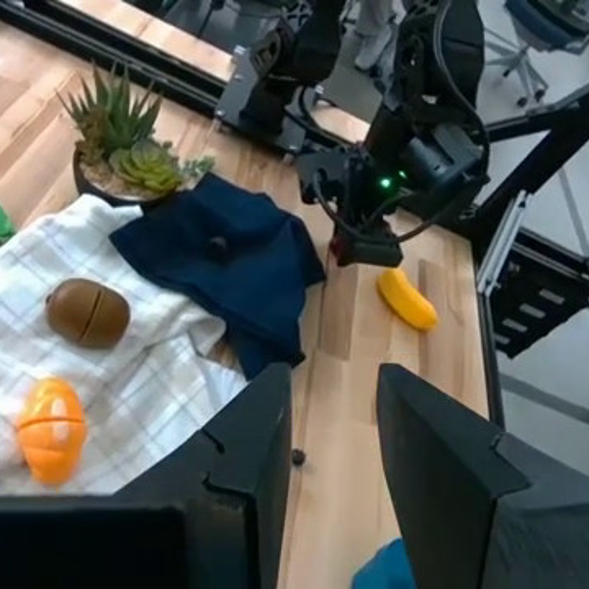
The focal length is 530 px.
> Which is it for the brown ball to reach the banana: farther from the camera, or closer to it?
farther
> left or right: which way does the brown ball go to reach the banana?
right
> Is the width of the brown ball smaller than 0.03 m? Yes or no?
No
